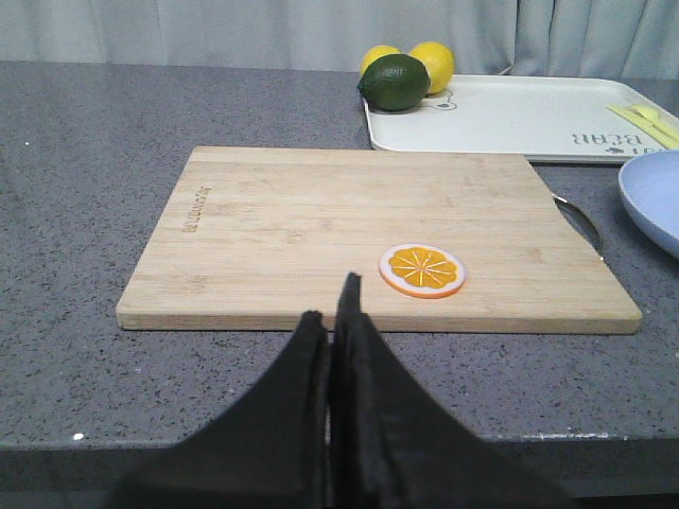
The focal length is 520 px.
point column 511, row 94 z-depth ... 72.4 centimeters
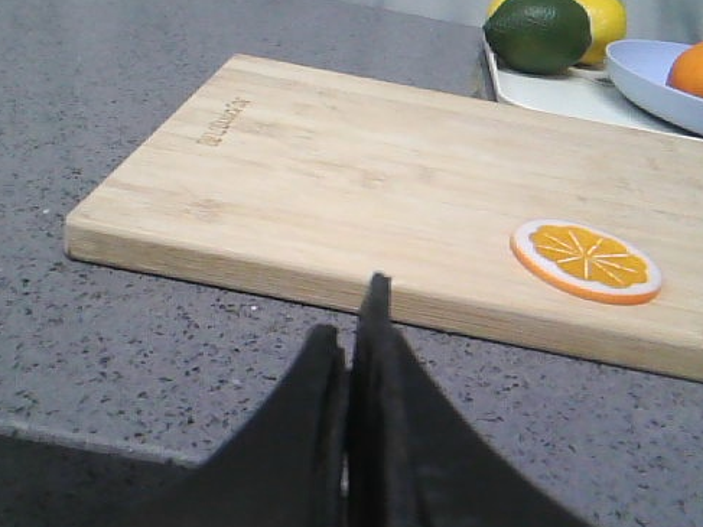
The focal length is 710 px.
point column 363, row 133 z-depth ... 36.7 centimeters
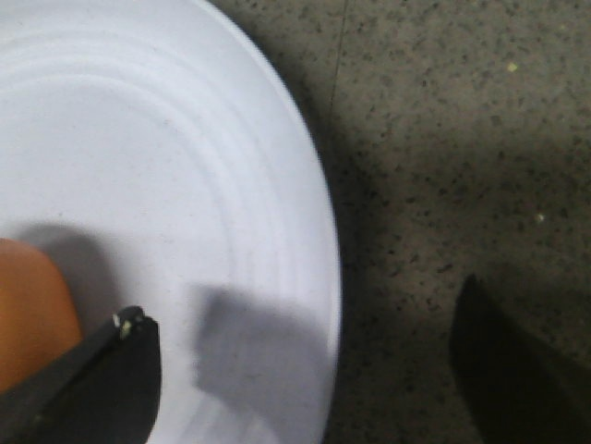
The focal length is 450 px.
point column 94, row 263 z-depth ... 15.9 centimeters
